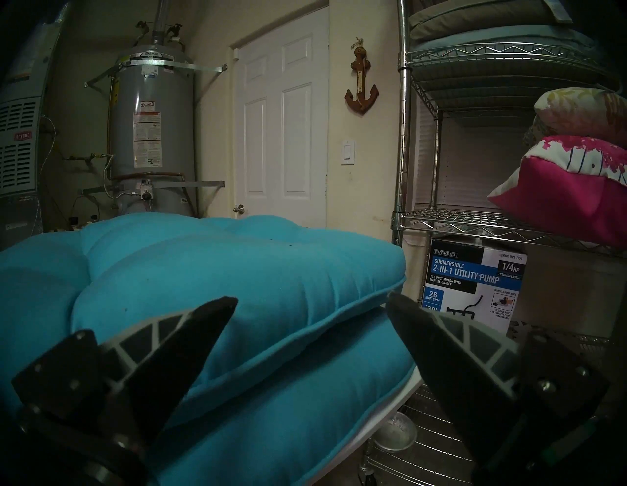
[request] Given the point at (385, 182) and the point at (341, 300), return the one farther from the camera.
[reply] the point at (385, 182)
[request] Order the point at (140, 97) and the point at (426, 447) by distance to the camera: which is closest?
[reply] the point at (426, 447)
[request] How much distance separates the camera from the point at (229, 441)?
[reply] 131 mm
[request] Pick the farther one: the point at (182, 91) or the point at (311, 180).
[reply] the point at (182, 91)
[request] How distant is the point at (182, 91) from the point at (426, 447)?
[reply] 2436 mm
